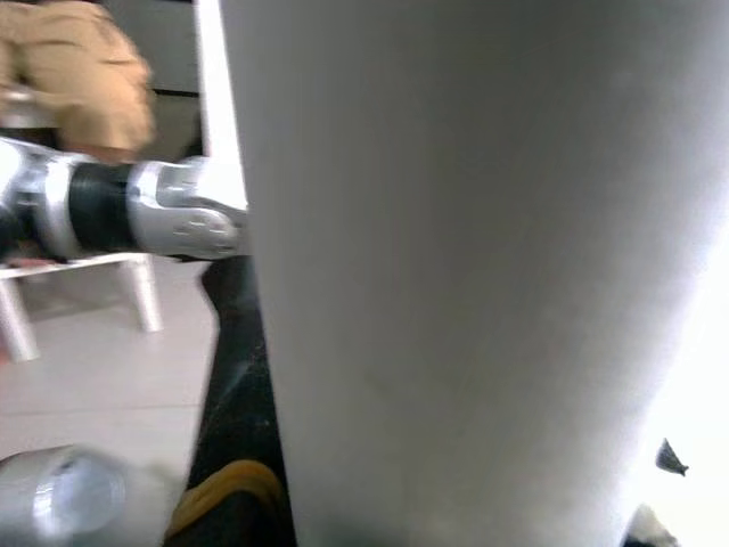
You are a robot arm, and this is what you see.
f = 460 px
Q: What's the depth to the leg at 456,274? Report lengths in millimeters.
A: Around 47 millimeters.
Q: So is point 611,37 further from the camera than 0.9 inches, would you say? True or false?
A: true
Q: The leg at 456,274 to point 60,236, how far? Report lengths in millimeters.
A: Around 274 millimeters, point to point.
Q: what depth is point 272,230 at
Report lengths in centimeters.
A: About 5.5 centimeters.
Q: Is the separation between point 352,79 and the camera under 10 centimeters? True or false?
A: true
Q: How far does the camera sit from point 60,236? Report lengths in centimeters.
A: Estimated at 25.5 centimeters.
